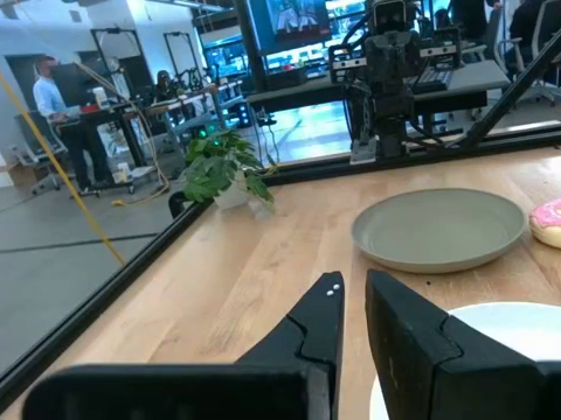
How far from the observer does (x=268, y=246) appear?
547mm

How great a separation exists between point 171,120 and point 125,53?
3.189 ft

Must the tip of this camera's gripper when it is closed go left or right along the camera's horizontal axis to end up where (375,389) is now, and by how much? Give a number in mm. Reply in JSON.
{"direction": "right", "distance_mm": 49}

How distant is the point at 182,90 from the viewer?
4.593m

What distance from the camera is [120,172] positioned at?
4.303 meters

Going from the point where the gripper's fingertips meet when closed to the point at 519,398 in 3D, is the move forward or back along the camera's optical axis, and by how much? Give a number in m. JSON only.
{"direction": "back", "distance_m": 0.071}

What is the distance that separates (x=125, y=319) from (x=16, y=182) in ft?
18.828

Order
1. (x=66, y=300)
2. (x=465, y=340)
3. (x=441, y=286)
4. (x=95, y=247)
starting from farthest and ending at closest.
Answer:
(x=95, y=247) > (x=66, y=300) > (x=441, y=286) > (x=465, y=340)

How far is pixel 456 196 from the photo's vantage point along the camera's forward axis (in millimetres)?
506

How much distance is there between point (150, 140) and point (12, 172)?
7.054ft

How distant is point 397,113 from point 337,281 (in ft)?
2.135

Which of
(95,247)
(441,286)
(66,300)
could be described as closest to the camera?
(441,286)

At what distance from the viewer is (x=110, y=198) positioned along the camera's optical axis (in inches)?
172.35

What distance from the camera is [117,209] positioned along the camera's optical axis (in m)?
3.936

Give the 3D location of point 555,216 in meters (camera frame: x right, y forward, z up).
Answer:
(0.295, 0.377, -0.007)

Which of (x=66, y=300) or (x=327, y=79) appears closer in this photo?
(x=327, y=79)

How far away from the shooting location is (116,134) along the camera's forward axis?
431.5 centimetres

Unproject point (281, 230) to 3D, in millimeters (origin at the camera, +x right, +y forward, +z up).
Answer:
(2, 587, -32)

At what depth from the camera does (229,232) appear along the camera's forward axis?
62.5 centimetres

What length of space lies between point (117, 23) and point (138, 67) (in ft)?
1.810

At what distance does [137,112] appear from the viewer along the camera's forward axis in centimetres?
431.2

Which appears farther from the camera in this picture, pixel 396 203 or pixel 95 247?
pixel 95 247

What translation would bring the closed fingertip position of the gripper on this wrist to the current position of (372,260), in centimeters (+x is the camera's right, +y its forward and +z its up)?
(9.0, 33.8, -4.1)

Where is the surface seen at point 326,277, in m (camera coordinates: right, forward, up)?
(0.012, 0.098, -0.018)

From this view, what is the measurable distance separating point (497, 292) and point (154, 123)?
4.494 metres

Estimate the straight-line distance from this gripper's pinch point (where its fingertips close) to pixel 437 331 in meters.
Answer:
0.043
